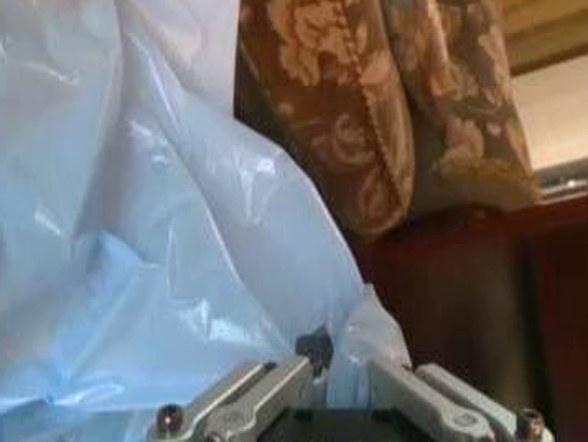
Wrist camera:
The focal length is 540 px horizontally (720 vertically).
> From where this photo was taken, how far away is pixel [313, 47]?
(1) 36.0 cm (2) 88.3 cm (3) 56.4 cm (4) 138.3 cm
2
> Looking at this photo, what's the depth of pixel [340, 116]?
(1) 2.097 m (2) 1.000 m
2
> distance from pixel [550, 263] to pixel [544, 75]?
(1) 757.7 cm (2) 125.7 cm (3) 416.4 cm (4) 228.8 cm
4
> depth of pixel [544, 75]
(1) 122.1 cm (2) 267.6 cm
2
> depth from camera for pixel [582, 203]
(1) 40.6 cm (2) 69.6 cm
2
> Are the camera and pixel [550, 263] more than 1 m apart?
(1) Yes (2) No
2
